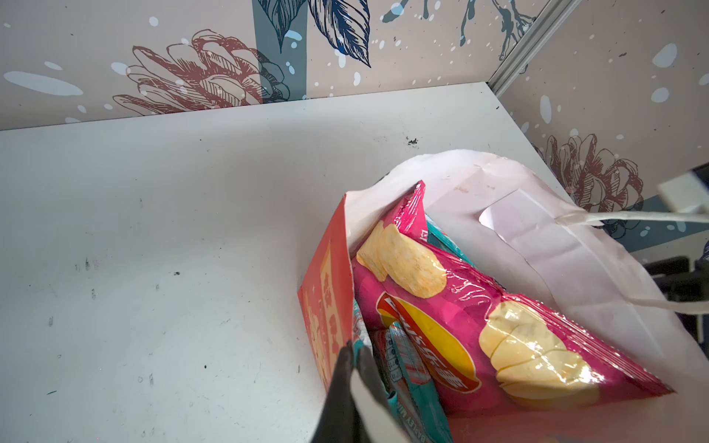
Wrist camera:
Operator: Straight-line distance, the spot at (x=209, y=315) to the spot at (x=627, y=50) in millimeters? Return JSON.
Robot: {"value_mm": 850}
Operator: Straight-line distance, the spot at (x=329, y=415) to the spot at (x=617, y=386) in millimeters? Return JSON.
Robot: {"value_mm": 215}
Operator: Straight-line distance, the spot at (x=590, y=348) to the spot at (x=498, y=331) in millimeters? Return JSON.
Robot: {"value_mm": 59}
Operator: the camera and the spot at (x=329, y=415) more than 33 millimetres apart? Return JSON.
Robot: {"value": true}
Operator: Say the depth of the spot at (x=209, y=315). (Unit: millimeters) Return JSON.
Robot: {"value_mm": 312}
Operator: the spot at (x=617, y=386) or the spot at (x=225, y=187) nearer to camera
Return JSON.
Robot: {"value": "spot at (x=617, y=386)"}
